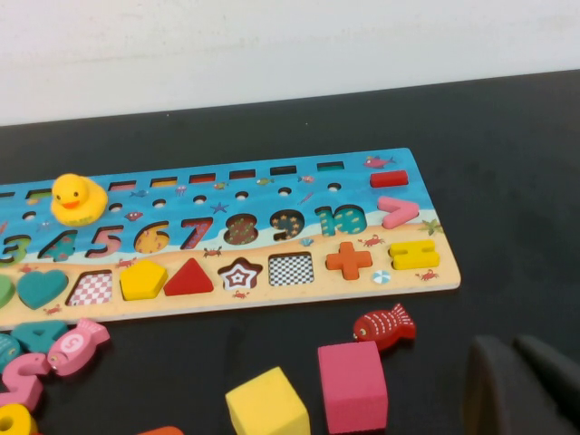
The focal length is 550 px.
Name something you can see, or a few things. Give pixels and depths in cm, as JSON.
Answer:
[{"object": "board", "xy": [426, 273], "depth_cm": 44.8}, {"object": "magenta cube", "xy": [353, 385], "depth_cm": 33.7}, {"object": "red fish", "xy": [383, 326], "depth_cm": 40.4}]

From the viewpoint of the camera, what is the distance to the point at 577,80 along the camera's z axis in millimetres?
662

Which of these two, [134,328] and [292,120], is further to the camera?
[292,120]

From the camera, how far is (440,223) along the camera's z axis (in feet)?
1.618

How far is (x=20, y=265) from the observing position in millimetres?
472

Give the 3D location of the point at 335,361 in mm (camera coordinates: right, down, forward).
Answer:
(34, 88, 350)

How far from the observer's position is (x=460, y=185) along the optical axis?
53.1 cm

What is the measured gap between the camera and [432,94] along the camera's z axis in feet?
2.153

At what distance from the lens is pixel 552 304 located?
1.383 ft

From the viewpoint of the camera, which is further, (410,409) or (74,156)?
(74,156)

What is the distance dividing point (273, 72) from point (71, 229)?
0.297 metres

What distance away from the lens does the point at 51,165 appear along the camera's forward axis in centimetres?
58.7

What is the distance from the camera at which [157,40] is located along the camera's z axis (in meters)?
0.608

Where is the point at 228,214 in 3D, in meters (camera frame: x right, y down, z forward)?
(-0.051, -0.009, 0.515)

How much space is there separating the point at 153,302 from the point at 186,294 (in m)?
0.026

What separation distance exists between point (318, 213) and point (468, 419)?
404mm

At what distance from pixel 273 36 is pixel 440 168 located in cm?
23.9

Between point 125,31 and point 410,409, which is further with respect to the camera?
point 125,31
